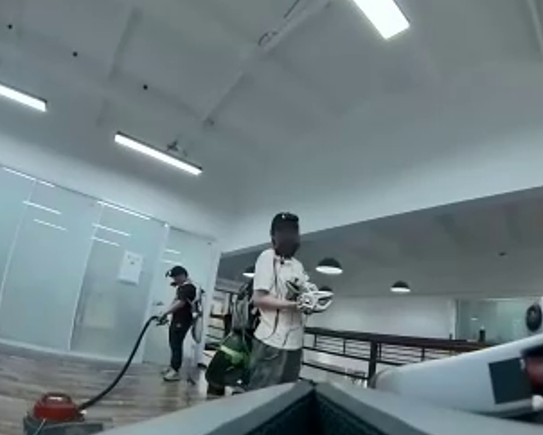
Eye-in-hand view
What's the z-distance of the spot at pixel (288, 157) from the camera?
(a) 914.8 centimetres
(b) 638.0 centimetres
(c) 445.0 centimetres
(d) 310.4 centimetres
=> (c)
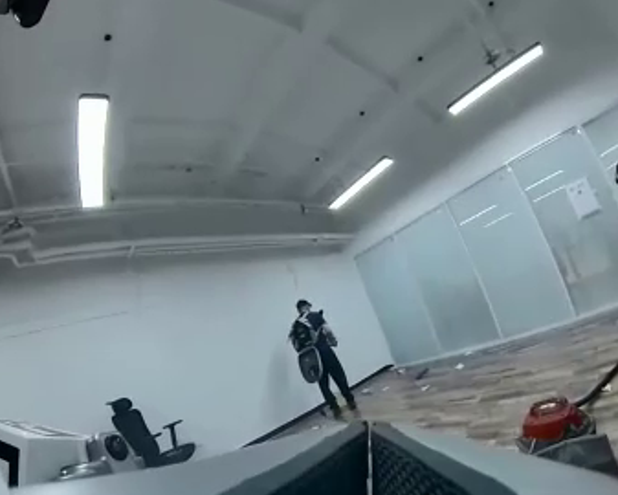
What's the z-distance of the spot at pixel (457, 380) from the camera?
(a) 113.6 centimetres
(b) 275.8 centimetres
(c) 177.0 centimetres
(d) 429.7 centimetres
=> (b)
